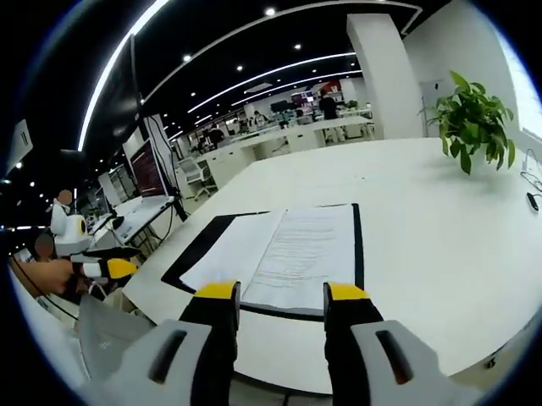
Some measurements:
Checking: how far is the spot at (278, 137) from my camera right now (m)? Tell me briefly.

Its depth is about 2.51 m.

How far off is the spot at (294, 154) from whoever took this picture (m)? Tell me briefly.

Around 1.14 m.

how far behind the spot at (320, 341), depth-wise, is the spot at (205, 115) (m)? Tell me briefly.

Estimated 5.20 m.

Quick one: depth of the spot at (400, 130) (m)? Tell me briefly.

Looks like 2.10 m.

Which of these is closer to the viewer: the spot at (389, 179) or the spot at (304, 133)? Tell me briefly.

It's the spot at (389, 179).

